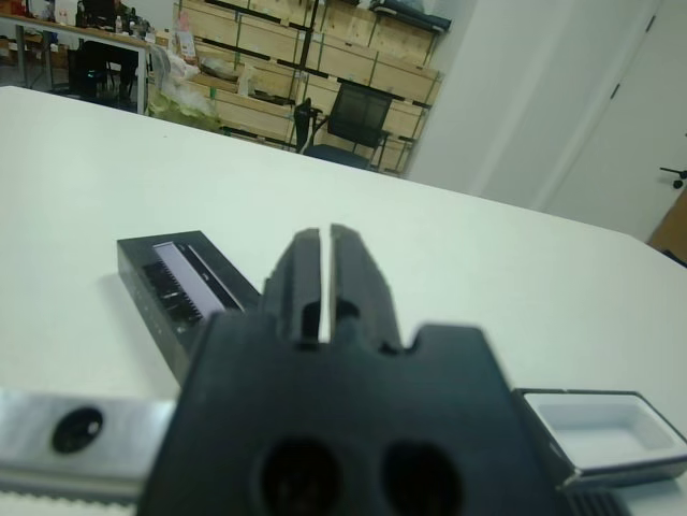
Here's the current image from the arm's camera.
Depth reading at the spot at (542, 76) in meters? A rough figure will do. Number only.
2.4

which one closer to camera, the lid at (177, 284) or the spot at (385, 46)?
lid at (177, 284)

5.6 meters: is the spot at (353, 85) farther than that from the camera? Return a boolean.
False

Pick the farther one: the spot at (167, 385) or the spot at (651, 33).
spot at (651, 33)

